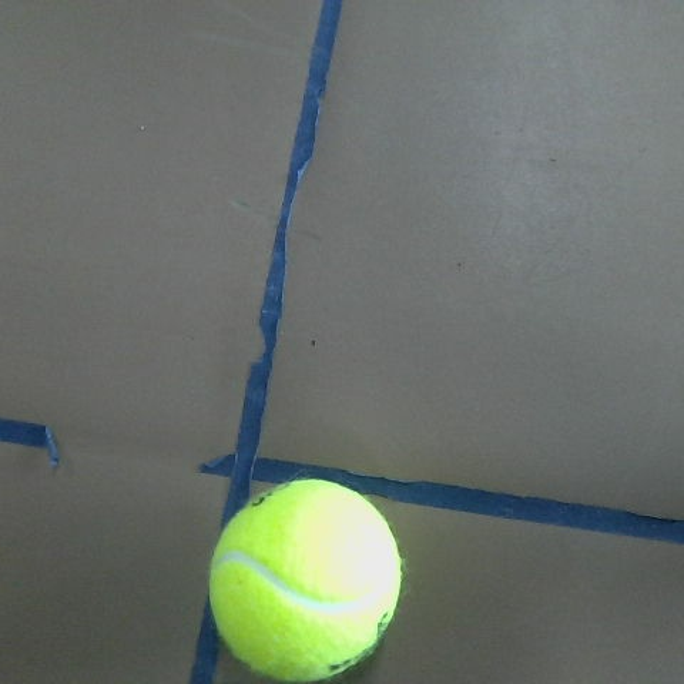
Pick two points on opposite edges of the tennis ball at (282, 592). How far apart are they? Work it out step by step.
Actual size ≈ 6.6 cm
Opposite edges: (217, 625), (392, 538)
Apparent size = √((392 - 217)² + (625 - 538)²) = 195 px
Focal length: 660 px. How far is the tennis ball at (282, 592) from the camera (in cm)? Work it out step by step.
Distance = focal length × actual size / apparent size = 660 × 6.6 / 195 = 22.3 cm
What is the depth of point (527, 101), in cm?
31.3
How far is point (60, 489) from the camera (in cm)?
29.1
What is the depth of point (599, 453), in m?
0.278
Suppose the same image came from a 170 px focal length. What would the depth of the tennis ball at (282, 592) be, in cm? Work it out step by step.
Distance = focal length × actual size / apparent size = 170 × 6.6 / 195 = 5.8 cm
